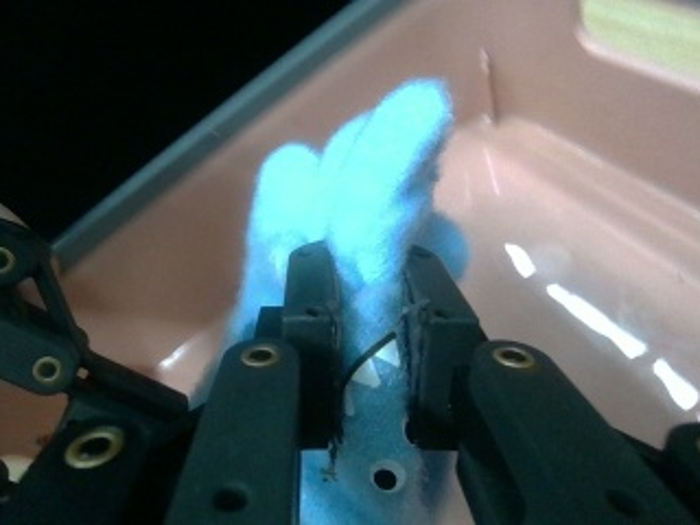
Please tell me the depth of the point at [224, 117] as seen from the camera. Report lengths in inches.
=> About 7.3 inches
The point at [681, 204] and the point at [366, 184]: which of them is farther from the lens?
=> The point at [681, 204]
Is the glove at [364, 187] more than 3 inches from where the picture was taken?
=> Yes
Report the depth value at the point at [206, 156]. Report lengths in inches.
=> About 7.4 inches
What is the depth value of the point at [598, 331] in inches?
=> About 7.1 inches
